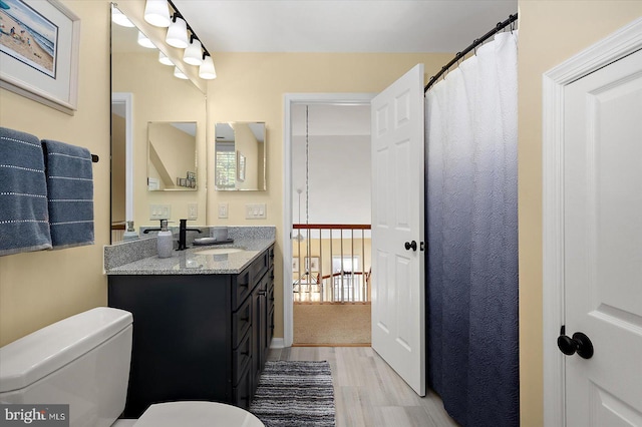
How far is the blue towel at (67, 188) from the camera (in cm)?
111.9
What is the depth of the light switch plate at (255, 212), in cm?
280.7
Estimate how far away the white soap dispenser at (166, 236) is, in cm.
184.9
